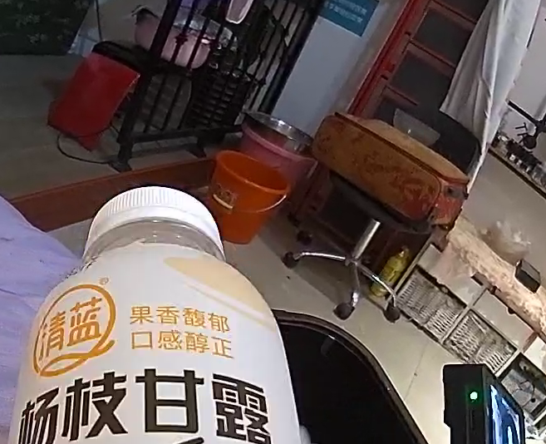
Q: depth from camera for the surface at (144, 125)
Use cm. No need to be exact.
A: Looks like 180 centimeters.
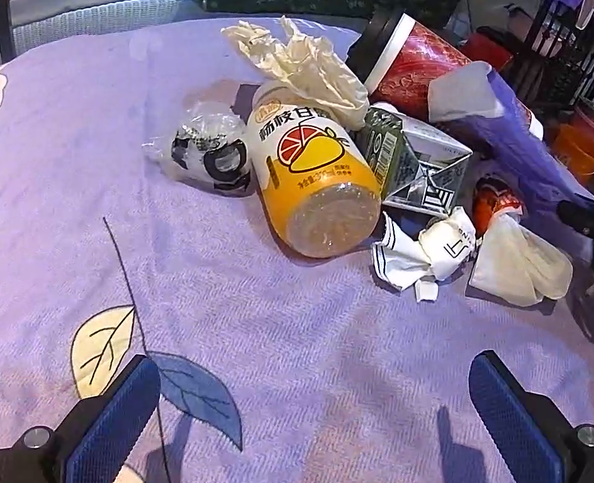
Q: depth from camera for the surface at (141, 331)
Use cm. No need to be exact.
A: Looks like 17 centimeters.
